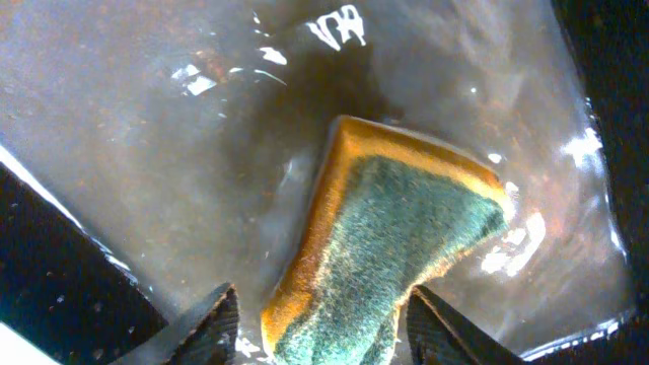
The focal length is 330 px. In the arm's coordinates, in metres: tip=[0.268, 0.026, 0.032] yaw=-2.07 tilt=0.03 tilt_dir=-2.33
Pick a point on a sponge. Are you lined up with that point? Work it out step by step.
Sponge: pixel (404, 178)
Spot straight below the gripper: (320, 274)
Error right in the image ≈ 0.024 m
Error up in the image ≈ 0.034 m
Image right, in the arm's axes = (cos(yaw), sin(yaw)) = (cos(-2.07), sin(-2.07)) = (-0.479, -0.878)
Image up, in the arm's axes = (-sin(yaw), cos(yaw)) = (0.878, -0.479)
Move = error right × image right + error up × image up = 0.024 × (-0.479, -0.878) + 0.034 × (0.878, -0.479) = (0.018, -0.037) m
New position = tip + move = (0.268, 0.026) + (0.018, -0.037) = (0.286, -0.011) m
Distance to move = √(0.018² + (-0.037)²) = 0.041 m
Lined up (within 0.02 m)? 0.041 ≥ 0.02, so no
